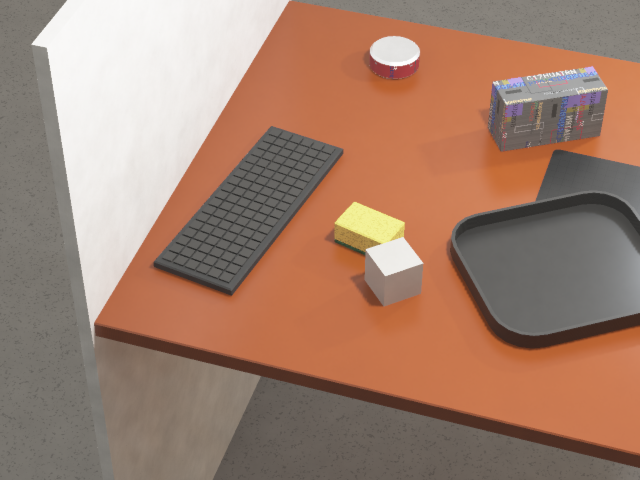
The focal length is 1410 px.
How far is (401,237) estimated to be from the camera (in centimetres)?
207.0

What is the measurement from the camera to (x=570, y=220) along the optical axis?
2.115m

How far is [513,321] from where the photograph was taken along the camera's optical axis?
1960 millimetres

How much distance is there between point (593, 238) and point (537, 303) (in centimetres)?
16.8

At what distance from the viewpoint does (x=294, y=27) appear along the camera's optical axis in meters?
2.498

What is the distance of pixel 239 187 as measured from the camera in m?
2.151

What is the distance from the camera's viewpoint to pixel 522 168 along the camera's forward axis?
2.212 meters

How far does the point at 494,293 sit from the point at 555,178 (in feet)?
0.928

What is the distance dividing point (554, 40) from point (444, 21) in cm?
30.9

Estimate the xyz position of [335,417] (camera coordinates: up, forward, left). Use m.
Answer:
(-0.361, 2.865, -0.032)

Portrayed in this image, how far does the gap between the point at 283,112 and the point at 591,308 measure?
63.4 cm

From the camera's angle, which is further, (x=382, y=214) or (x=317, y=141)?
(x=317, y=141)

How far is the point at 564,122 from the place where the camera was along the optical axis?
2233 millimetres

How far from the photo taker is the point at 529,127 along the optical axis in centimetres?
222.2

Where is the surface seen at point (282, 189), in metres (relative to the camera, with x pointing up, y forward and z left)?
(0.077, 2.148, 0.057)

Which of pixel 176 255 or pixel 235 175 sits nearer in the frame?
pixel 176 255

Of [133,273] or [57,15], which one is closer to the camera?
[57,15]
